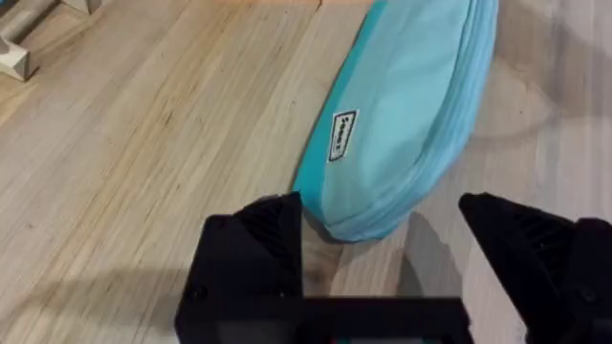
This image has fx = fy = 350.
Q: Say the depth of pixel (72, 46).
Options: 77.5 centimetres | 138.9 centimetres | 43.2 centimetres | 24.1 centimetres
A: 24.1 centimetres
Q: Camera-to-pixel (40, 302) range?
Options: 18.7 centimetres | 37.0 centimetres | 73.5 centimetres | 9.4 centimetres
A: 18.7 centimetres
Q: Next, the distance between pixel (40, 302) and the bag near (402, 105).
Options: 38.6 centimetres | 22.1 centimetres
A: 22.1 centimetres
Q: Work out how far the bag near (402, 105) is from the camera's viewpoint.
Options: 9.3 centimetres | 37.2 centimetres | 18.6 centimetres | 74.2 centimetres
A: 18.6 centimetres
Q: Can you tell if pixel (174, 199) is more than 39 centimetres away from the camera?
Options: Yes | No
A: No
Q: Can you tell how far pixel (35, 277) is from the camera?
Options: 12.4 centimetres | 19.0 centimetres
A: 19.0 centimetres
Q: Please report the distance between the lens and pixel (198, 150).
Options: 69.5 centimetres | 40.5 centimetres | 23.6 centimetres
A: 23.6 centimetres
